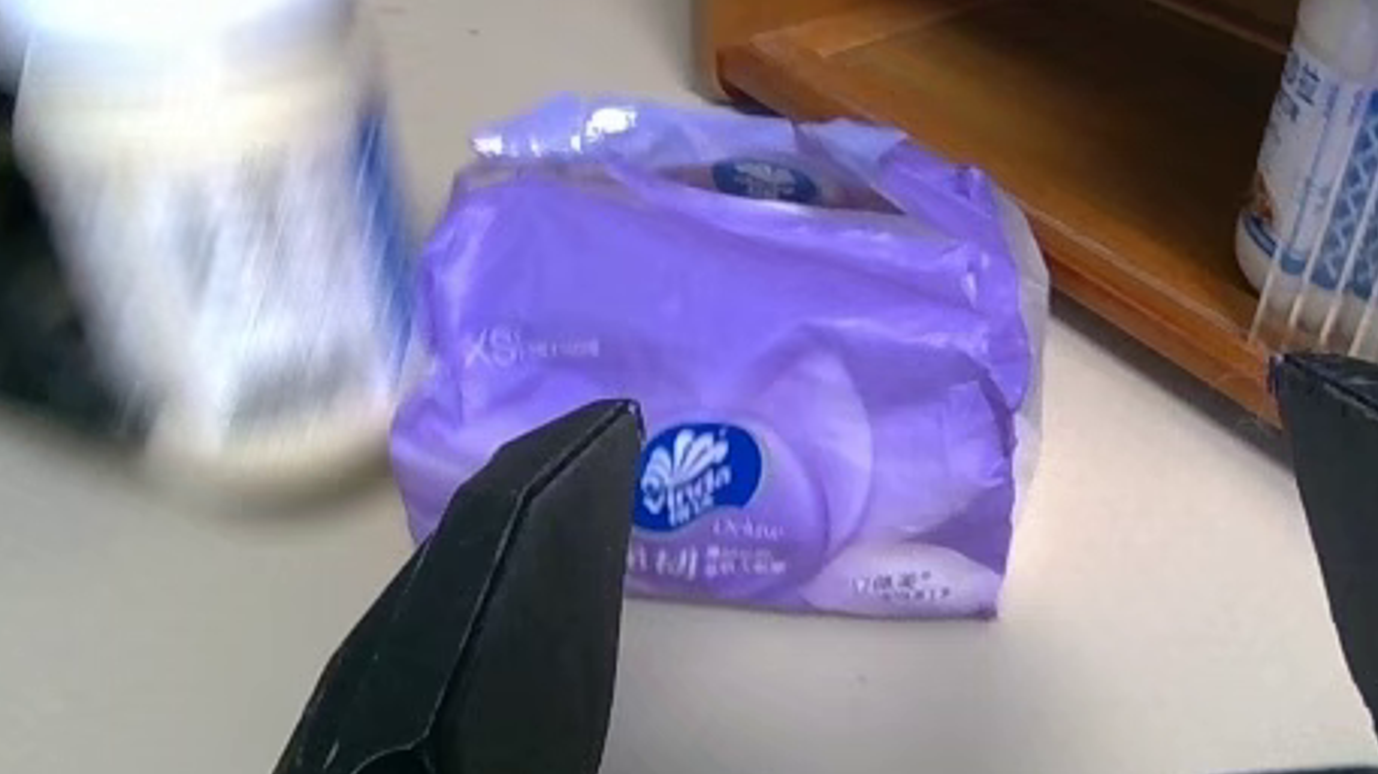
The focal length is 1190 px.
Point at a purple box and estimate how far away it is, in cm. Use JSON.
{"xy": [729, 379], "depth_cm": 18.6}
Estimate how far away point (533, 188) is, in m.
0.212
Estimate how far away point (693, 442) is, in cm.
19.0
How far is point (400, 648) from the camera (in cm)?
7.2
